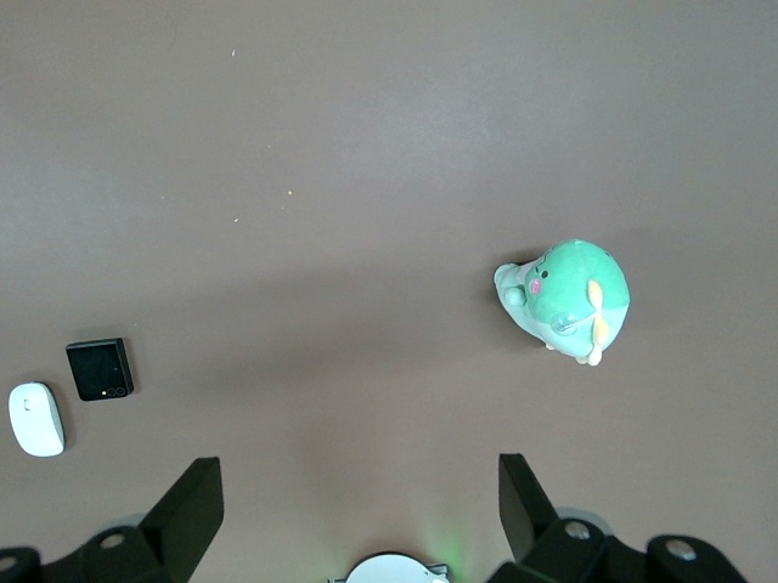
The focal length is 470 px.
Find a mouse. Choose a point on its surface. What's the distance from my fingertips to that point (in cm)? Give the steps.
Where the fingertips would meet: pixel (360, 464), depth ≈ 16.4 cm
Mouse: pixel (35, 419), depth ≈ 65.9 cm
Ahead = object depth - fingertip depth = 65.9 - 16.4 = 49.5 cm
Right of the fingertips ≈ -49.3 cm
Down from the fingertips ≈ 11.9 cm
Distance = √(ahead² + right² + down²) = √(49.5² + (-49.3)² + 11.9²) = 70.9 cm
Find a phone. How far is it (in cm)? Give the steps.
Location: (99, 368)
Edge pixels: (94, 341), (105, 398)
Size in the image = √((105 - 94)² + (398 - 341)²) = 58 px
Real size ≈ 8.4 cm
Distance from the camera = focal length · real size / size in the image = 470 · 8.4 / 58 = 68.1 cm
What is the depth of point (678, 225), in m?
0.623
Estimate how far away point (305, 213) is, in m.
0.619
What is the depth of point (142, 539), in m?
0.105
